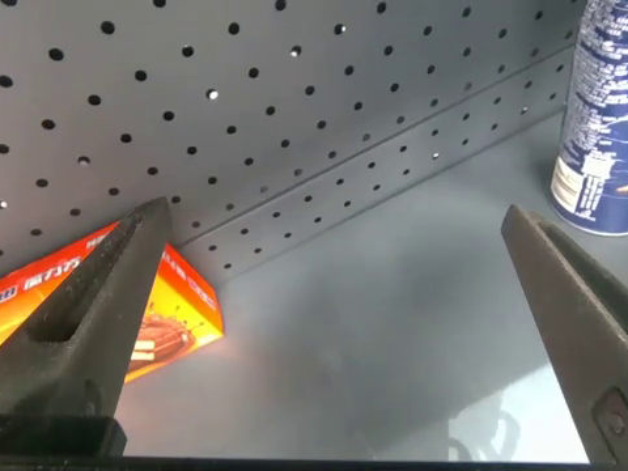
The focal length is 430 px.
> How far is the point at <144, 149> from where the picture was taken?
The camera is separated from the point at <144, 149> by 22.1 cm.
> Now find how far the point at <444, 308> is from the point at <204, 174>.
Between the point at <204, 174> and the point at <444, 308>, the distance is 16.5 cm.
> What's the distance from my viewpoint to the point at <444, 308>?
The camera is separated from the point at <444, 308> by 26.5 cm.
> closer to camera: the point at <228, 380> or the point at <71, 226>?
The point at <228, 380> and the point at <71, 226> differ in depth, and the closer of them is the point at <71, 226>.
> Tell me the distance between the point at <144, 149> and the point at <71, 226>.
The direct distance between the point at <144, 149> and the point at <71, 226> works out to 6.3 cm.
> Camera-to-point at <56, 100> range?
From the lens, the point at <56, 100> is about 18.7 cm away.
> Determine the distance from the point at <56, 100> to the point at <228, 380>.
Measured point to point, the point at <56, 100> and the point at <228, 380> are 18.3 cm apart.
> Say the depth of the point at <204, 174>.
Seen from the camera, the point at <204, 174> lies at a depth of 24.7 cm.
